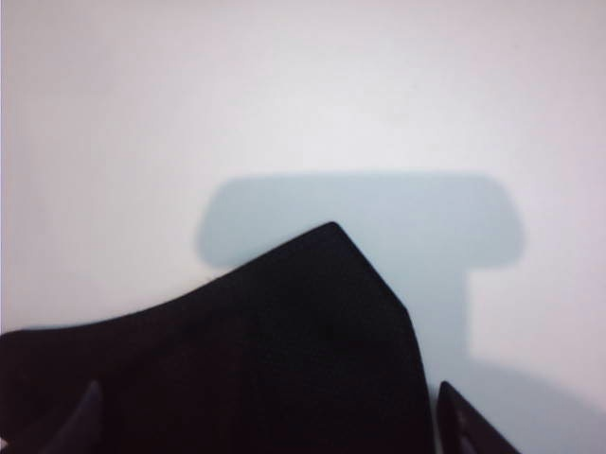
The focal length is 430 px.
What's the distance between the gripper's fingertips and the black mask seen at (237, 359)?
1.1 centimeters
